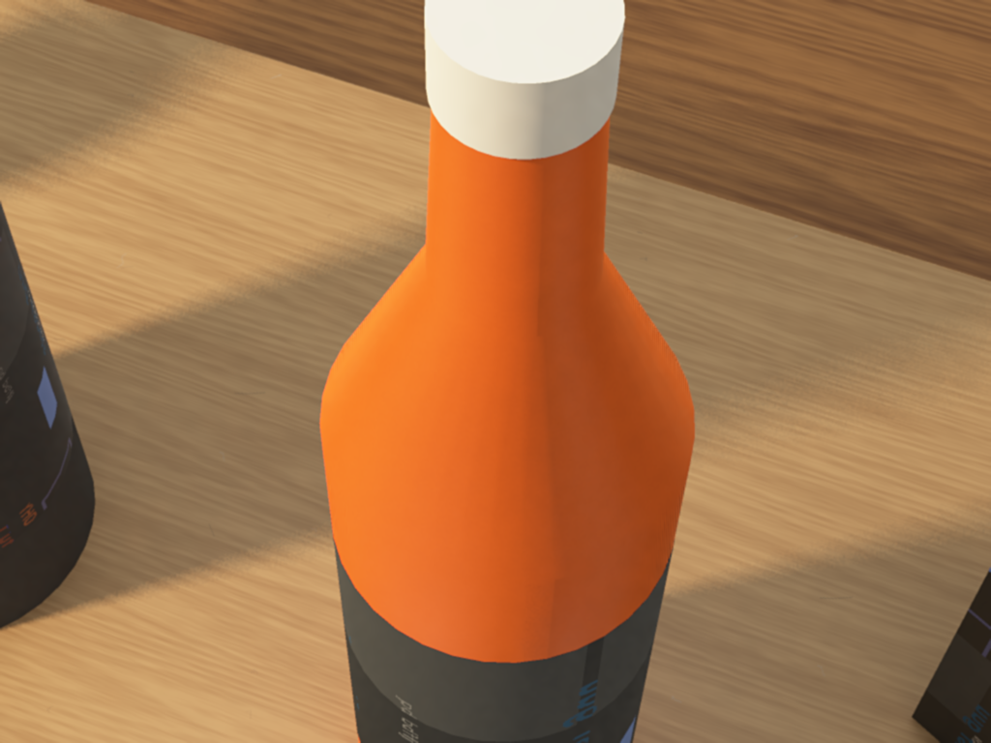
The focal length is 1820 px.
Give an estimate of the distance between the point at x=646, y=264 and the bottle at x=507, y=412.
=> 30.4cm
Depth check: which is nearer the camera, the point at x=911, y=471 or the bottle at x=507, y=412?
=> the bottle at x=507, y=412
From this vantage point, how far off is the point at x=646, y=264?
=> 62.2cm
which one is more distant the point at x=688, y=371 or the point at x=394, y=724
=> the point at x=688, y=371
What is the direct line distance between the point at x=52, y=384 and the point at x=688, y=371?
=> 20.8cm
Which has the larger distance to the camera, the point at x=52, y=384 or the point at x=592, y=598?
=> the point at x=52, y=384
